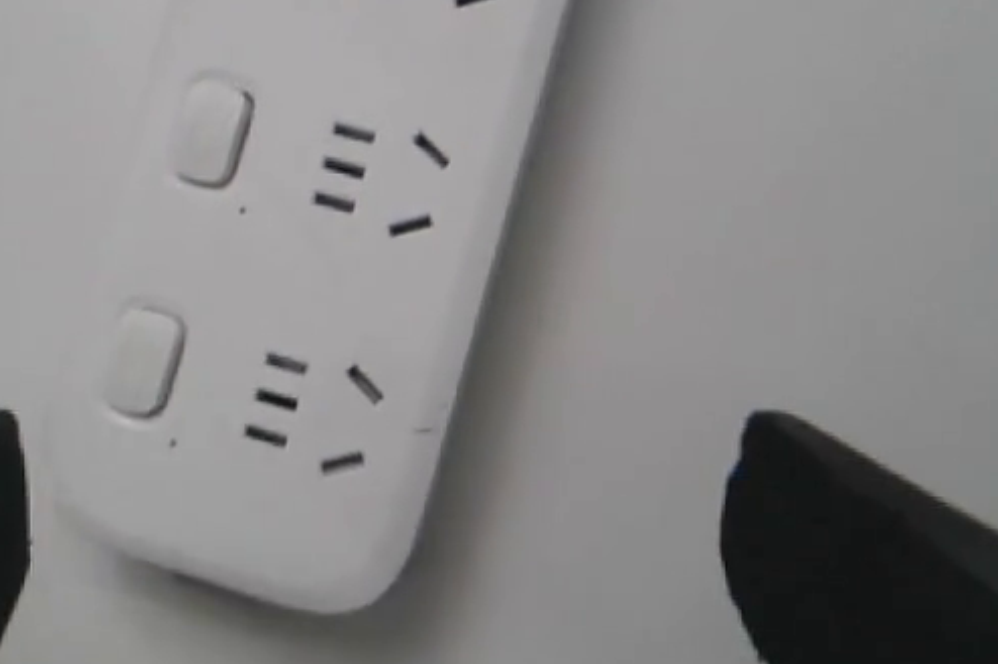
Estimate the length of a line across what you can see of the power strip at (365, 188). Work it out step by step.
Real span ≈ 6.6 cm
Endpoints: (146, 126), (501, 227)
Apparent span = √((501 − 146)² + (227 − 126)²) = 369 px
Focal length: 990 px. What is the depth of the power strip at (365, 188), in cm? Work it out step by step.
Depth = focal length × real span ÷ apparent span = 990 × 6.6 ÷ 369 = 17.7 cm
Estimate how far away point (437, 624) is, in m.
0.192
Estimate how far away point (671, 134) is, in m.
0.196
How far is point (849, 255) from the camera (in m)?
0.190
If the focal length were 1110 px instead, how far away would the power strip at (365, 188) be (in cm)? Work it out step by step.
Depth = focal length × real span ÷ apparent span = 1110 × 6.6 ÷ 369 = 19.9 cm
